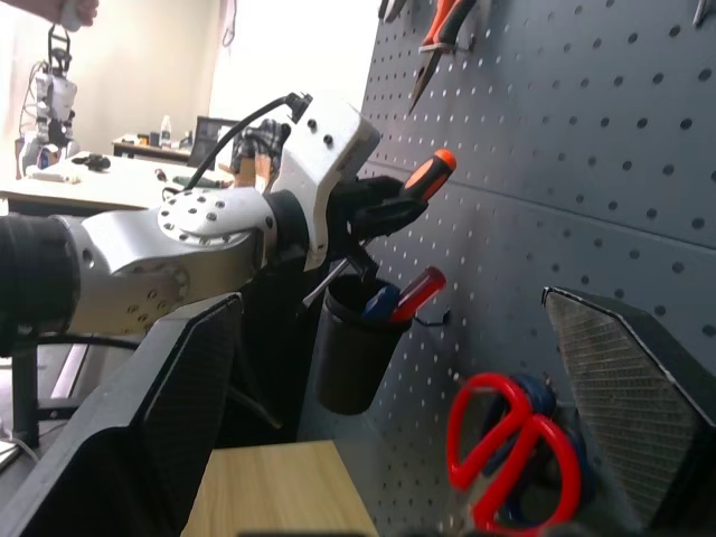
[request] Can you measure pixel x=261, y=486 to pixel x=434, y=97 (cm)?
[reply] 47.8 centimetres
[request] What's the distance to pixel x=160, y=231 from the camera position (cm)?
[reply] 24.1 centimetres
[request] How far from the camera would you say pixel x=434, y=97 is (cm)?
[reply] 42.8 centimetres
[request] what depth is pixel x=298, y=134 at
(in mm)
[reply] 273 millimetres
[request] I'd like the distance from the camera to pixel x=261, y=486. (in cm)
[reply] 52.4 centimetres
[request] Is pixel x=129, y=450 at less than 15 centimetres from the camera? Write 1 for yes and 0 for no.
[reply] 1
